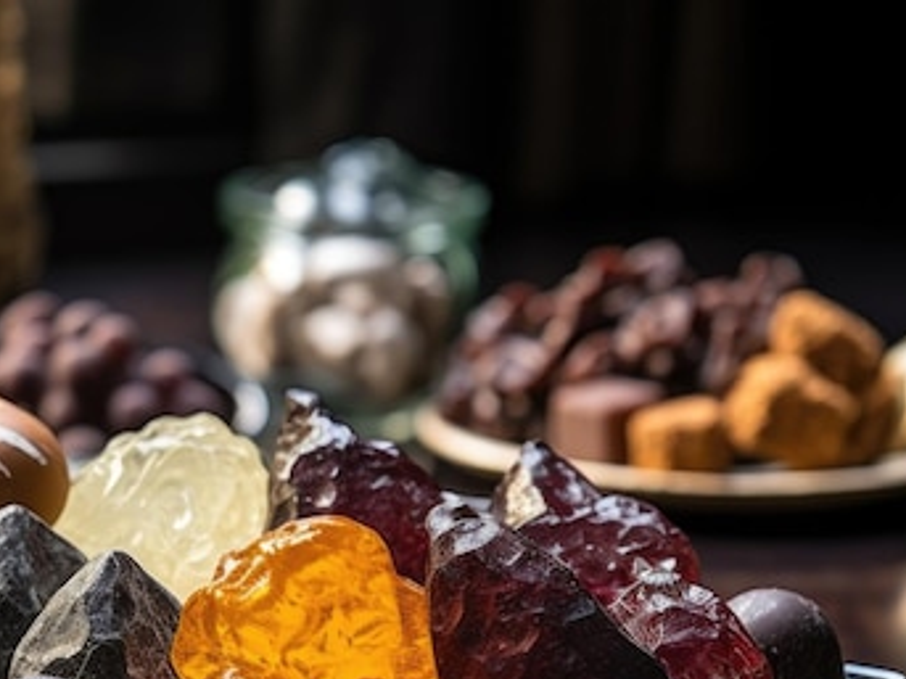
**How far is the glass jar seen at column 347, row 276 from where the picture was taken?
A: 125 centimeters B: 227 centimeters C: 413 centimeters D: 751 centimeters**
A

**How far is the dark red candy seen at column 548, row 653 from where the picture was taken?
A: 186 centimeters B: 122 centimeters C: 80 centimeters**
C

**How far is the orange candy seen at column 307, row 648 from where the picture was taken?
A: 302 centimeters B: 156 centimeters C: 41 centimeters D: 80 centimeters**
D

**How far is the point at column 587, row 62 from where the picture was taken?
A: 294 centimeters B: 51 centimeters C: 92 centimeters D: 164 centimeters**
D

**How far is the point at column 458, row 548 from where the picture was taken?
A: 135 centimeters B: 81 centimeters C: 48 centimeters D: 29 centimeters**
B

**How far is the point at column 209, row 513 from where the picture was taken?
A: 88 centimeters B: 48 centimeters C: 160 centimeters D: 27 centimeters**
A

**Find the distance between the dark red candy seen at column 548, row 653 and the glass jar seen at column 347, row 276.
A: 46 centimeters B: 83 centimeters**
A

